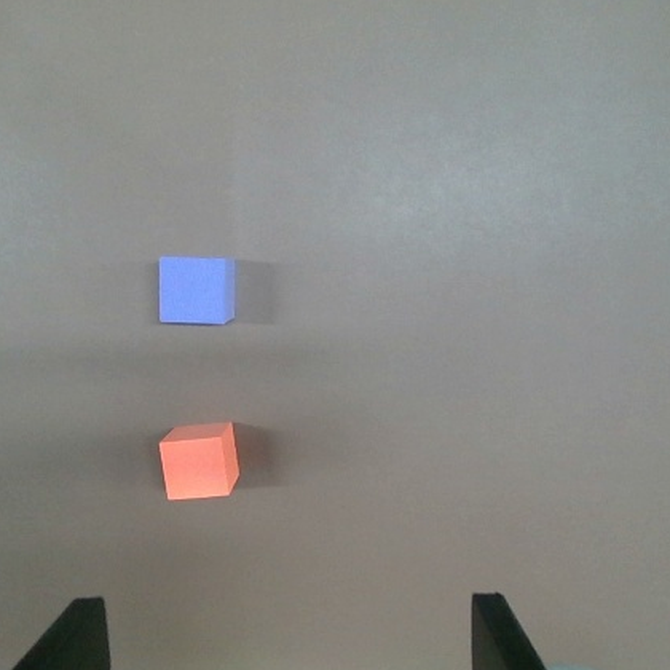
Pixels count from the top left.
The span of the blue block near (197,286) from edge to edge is 2.6 in.
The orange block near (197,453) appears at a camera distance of 23.7 in.
